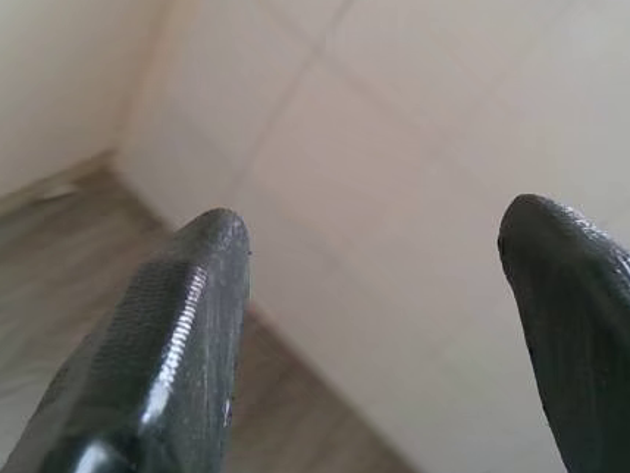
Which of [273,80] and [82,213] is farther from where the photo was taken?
[82,213]

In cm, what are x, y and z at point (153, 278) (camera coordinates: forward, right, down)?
(7.2, -1.9, 0.5)

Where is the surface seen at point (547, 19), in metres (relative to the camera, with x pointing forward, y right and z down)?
(0.568, 0.231, -0.215)

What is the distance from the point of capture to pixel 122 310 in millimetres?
67

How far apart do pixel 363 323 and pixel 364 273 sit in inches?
3.47

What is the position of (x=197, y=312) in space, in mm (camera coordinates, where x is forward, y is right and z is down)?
(68, -13, 8)

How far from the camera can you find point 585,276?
0.237ft

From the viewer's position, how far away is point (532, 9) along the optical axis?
1.869 ft

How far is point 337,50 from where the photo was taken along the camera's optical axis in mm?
721

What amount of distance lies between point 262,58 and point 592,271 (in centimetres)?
75.3

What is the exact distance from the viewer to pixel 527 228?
92 mm

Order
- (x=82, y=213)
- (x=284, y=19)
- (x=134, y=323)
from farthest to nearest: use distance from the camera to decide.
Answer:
(x=82, y=213) > (x=284, y=19) > (x=134, y=323)

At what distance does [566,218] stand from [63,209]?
3.153 feet

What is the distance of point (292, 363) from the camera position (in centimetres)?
99.3

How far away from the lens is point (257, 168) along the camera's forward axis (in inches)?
33.65

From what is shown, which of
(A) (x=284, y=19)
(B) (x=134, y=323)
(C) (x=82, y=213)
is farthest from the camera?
(C) (x=82, y=213)

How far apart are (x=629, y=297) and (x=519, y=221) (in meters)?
0.03

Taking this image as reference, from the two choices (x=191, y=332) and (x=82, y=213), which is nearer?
(x=191, y=332)

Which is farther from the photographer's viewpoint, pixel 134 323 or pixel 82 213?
pixel 82 213

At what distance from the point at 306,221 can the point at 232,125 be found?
17.2 centimetres

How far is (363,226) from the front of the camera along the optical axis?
31.88 inches

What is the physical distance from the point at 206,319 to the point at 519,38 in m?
0.60

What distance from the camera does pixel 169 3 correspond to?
793 mm
